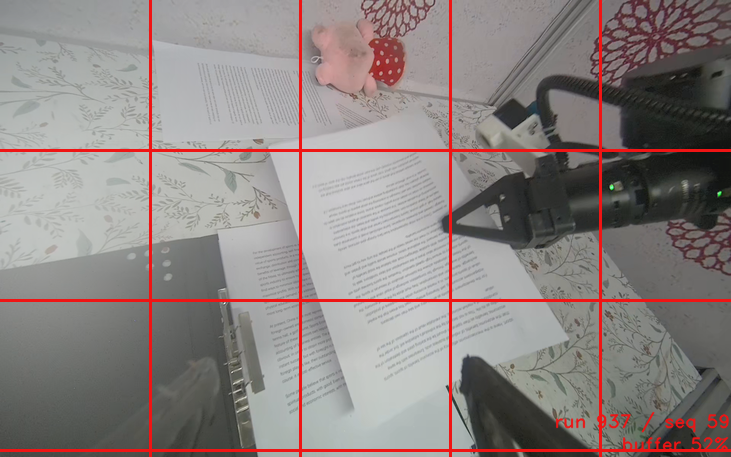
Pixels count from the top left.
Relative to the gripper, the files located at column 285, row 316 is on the left.
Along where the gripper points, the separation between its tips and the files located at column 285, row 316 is fifteen centimetres.
